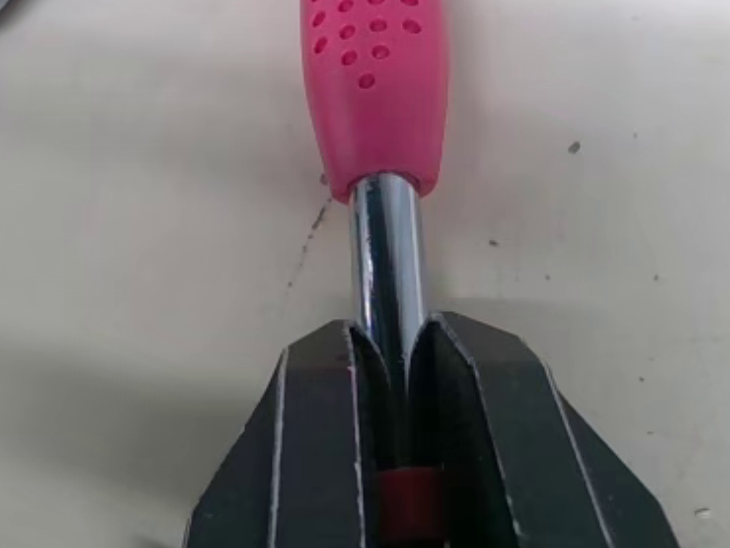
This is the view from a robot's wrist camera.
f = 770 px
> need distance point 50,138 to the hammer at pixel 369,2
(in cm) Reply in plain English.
I'd say 5.9 cm.
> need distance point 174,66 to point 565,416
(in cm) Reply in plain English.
I'd say 9.3 cm.
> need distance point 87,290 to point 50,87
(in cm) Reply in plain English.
I'd say 4.1 cm.
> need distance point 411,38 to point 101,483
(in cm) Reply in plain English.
I'd say 7.5 cm.
